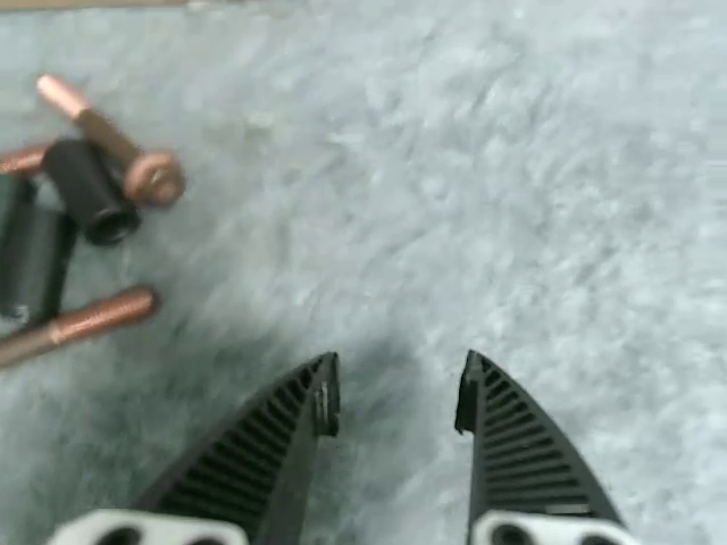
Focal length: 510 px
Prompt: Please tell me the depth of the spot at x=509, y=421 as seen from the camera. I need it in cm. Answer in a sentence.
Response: The estimated depth of the spot at x=509, y=421 from the camera is 10 centimetres.

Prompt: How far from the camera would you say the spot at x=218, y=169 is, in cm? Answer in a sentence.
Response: The distance between the lens and the spot at x=218, y=169 is 18 centimetres.

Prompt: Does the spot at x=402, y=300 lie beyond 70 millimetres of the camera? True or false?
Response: true

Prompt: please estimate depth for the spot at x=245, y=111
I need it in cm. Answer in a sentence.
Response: The distance between the lens and the spot at x=245, y=111 is 18 centimetres.

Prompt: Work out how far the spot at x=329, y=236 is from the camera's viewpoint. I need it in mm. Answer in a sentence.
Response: The depth of the spot at x=329, y=236 is 165 millimetres.

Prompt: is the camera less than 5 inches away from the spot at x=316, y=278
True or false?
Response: false

